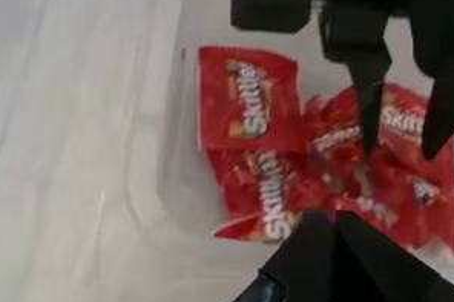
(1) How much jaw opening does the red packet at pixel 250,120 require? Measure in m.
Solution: 0.067 m
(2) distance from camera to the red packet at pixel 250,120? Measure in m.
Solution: 0.324 m
